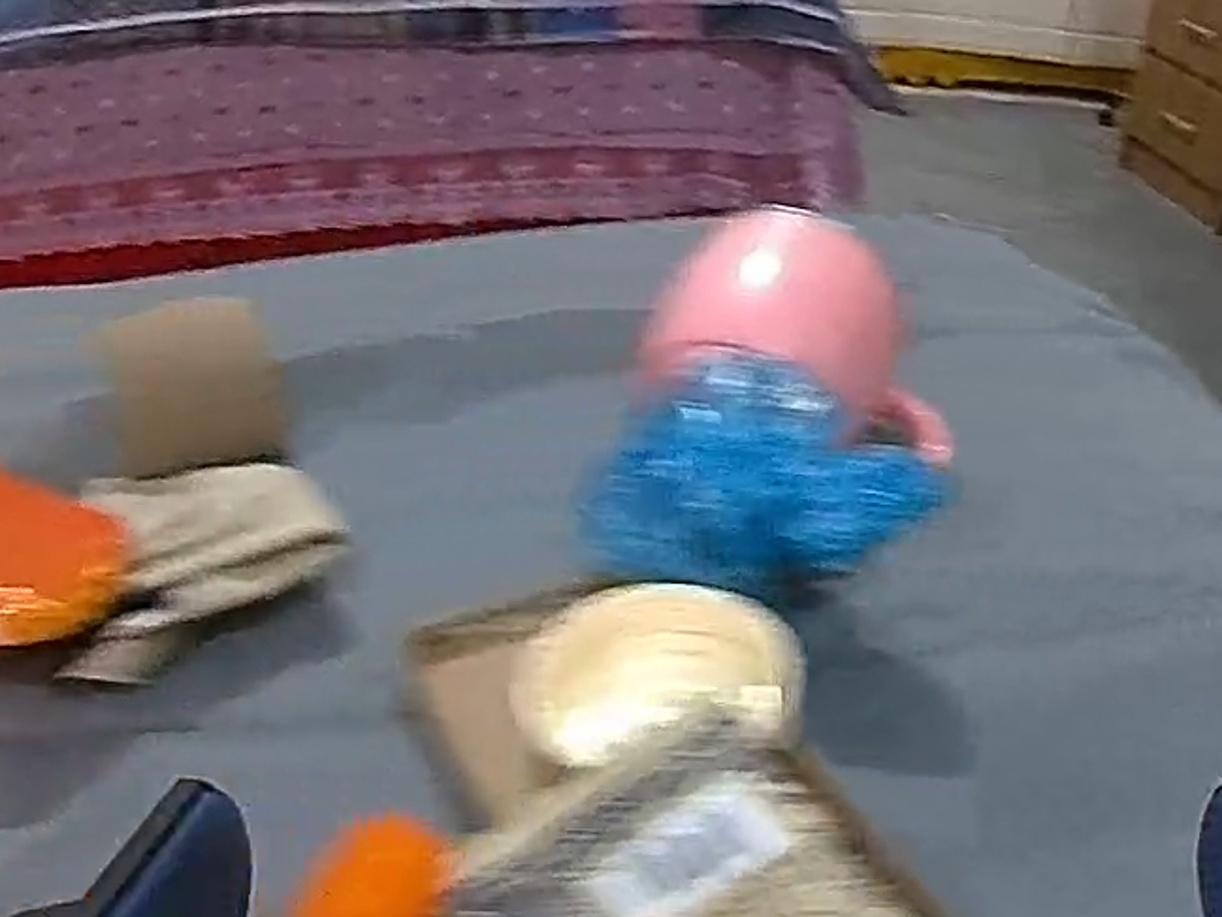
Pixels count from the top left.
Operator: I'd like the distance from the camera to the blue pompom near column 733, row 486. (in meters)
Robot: 0.286
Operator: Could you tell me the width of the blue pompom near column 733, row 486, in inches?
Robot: 2.6
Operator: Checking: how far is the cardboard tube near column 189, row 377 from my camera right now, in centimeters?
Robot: 32.8
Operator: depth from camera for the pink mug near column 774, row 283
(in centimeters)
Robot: 34.6
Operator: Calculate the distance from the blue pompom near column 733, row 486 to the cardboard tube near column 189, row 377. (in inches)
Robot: 6.8
